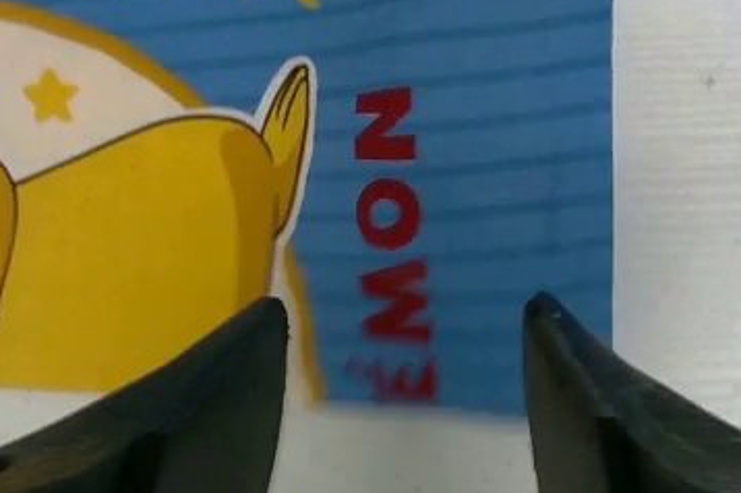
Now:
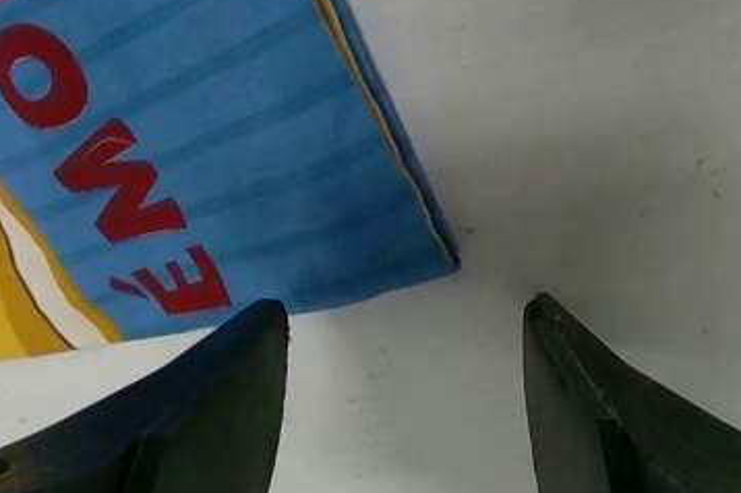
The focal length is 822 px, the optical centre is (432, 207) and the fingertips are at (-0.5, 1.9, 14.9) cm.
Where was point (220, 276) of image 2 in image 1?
[439, 380]
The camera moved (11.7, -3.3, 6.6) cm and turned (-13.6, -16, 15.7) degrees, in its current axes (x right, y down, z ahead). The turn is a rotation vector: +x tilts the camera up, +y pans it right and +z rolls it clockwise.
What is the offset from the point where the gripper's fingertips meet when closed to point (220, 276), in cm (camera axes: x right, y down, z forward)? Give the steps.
Match in image 1: (439, 380)
Lens distortion: small
With the camera's turn undone = (439, 380) rotated by (13.6, 16, -15.7) degrees = (693, 146)
Disparity in x = 693 - 220 = 473 px
Pixels from centre = 693 - 432 = 261 px
Depth = (focal length × move right - pixels from centre × move ahead) / disparity = (822 × 11.7 - 261 × 6.6) / 473 = (9617.4 - 1722.6) / 473 = 7894.8 / 473 = 16.7 cm
Right of the camera = (x - centre x) × depth / focal length = (220 - 432) × 16.7 / 822 = -4.3 cm
Down from the camera = (y - centre y) × depth / focal length = (276 - 207) × 16.7 / 822 = 1.4 cm
From the fingertips = (right, down, depth) - fingertips = (-4.3, 1.4, 16.7) - (-0.5, 1.9, 14.9) = (-3.8, -0.5, 1.8) cm
If I closed now, would that point be between the fingertips? no
